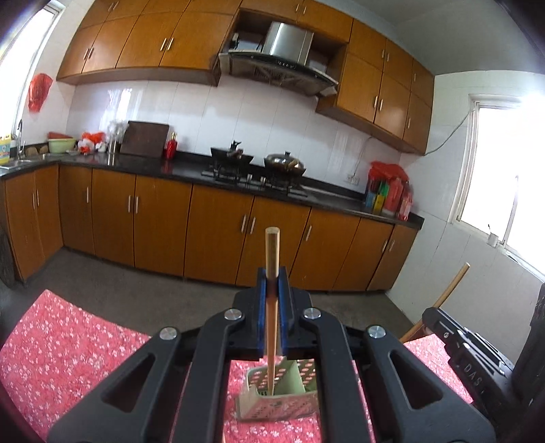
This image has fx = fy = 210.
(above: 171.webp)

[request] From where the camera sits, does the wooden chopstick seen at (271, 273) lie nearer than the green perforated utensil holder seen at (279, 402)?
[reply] Yes
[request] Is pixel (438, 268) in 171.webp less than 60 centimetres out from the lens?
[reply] No
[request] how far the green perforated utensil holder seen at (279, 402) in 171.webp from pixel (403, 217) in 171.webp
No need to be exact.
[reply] Approx. 193 centimetres
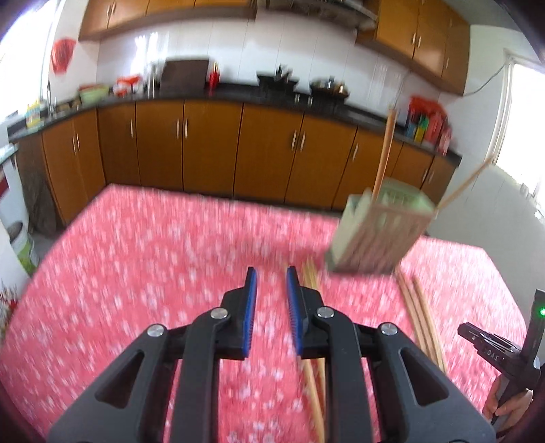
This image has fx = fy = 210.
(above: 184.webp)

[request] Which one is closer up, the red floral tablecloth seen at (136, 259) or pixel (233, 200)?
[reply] The red floral tablecloth seen at (136, 259)
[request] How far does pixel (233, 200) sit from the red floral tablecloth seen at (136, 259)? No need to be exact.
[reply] Approx. 133 centimetres
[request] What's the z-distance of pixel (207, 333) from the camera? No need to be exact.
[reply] Approx. 6 centimetres
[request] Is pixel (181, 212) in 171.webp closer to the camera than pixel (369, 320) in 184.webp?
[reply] No
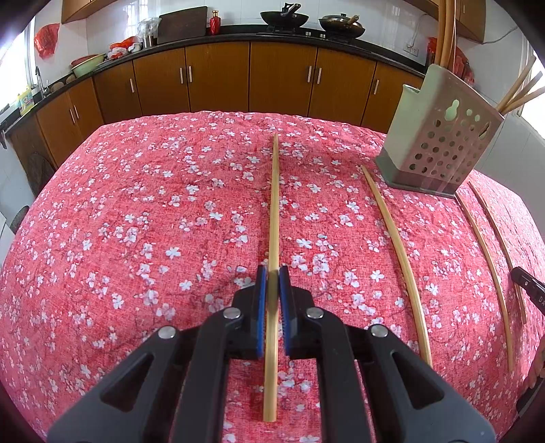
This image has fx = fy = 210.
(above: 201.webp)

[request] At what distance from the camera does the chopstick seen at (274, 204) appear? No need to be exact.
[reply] Approx. 17 centimetres
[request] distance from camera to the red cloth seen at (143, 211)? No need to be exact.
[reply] Approx. 16 centimetres
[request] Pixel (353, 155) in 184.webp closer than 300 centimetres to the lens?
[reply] Yes
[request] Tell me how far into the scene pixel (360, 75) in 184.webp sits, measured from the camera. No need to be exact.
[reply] Approx. 144 centimetres
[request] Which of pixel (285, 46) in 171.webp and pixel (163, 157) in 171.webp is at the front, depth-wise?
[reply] Pixel (285, 46) in 171.webp
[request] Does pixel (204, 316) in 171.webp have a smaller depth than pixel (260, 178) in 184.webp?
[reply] Yes
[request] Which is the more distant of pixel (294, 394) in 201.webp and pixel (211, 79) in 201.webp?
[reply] Pixel (211, 79) in 201.webp
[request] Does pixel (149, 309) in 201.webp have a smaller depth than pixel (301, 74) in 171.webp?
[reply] Yes
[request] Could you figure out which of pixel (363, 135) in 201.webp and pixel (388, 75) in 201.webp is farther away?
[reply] Pixel (388, 75) in 201.webp
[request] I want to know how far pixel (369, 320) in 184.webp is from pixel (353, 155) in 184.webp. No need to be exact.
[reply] Approx. 134 centimetres
